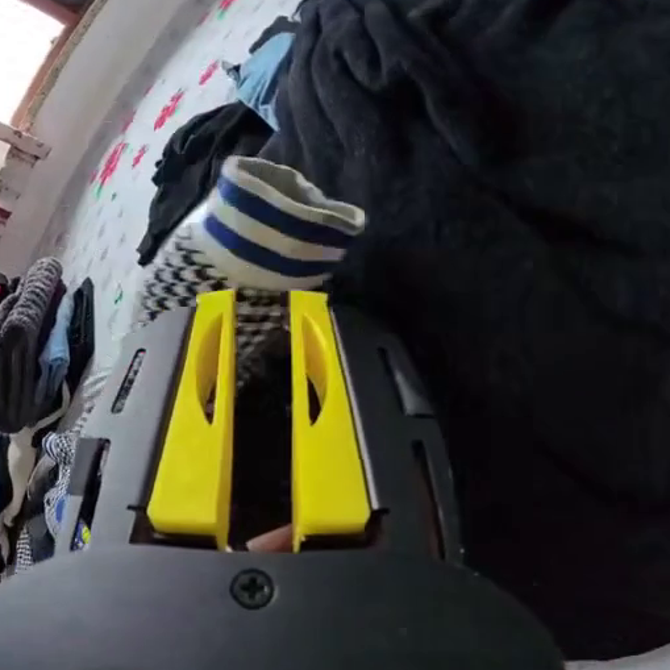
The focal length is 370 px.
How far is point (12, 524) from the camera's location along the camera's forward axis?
65.3cm

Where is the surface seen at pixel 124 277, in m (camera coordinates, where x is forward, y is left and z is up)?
(0.656, 0.422, 0.115)

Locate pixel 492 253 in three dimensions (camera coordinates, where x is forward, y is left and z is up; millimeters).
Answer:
(180, -81, 39)

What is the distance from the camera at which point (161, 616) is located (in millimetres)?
40

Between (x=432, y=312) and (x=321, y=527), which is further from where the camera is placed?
(x=432, y=312)

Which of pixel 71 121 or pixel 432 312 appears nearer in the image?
pixel 432 312

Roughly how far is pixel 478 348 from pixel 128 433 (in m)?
0.16

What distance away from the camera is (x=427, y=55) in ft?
0.65

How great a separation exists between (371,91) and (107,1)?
5.022ft

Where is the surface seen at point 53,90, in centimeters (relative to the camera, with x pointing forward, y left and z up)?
(95.7, 105.7, 98.2)

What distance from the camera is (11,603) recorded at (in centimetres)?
3.3

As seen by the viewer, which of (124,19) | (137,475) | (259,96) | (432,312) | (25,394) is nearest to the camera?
(137,475)

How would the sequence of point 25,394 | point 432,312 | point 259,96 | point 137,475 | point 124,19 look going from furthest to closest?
point 124,19
point 25,394
point 259,96
point 432,312
point 137,475

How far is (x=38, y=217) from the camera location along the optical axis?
123.9 cm

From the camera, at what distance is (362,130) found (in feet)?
0.76

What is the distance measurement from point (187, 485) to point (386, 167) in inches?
8.29

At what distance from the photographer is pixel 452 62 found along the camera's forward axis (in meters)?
0.20

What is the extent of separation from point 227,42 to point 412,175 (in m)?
0.89

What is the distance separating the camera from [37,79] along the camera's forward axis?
95.5 cm

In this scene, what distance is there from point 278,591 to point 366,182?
22.4 centimetres

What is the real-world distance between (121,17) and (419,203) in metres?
1.61

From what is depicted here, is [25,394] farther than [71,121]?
No

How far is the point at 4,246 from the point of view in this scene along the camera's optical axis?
1.20 metres
